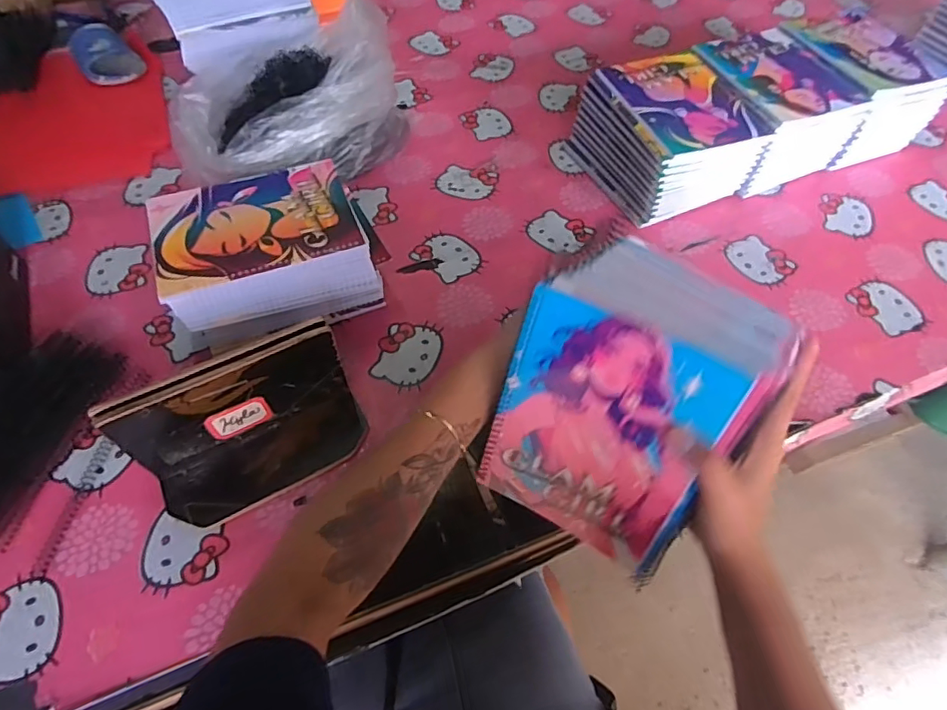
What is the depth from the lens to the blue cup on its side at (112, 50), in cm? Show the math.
Edge pixels: (77, 28), (129, 83)
Actual span parallel to the image plane ≈ 12.2 cm
Apparent span = √((129 - 77)² + (83 - 28)²) = 76 px
Focal length ≈ 540 px
Distance from the camera = focal length · actual span / apparent span = 540 · 12.2 / 76 = 86.7 cm
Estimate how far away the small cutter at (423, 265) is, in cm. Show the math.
Edge pixels: (397, 269), (442, 263)
Actual span parallel to the image plane ≈ 5.7 cm
Apparent span = √((442 - 397)² + (269 - 263)²) = 45 px
Distance from the camera = focal length · actual span / apparent span = 540 · 5.7 / 45 = 68.4 cm
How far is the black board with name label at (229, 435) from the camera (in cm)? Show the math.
Edge pixels: (95, 427), (328, 326)
Actual span parallel to the image plane ≈ 22.9 cm
Apparent span = √((328 - 95)² + (427 - 326)²) = 254 px
Distance from the camera = focal length · actual span / apparent span = 540 · 22.9 / 254 = 48.7 cm
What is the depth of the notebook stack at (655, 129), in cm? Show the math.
Edge pixels: (596, 69), (724, 197)
Actual span parallel to the image plane ≈ 24.5 cm
Apparent span = √((724 - 596)² + (197 - 69)²) = 181 px
Distance from the camera = focal length · actual span / apparent span = 540 · 24.5 / 181 = 73.1 cm
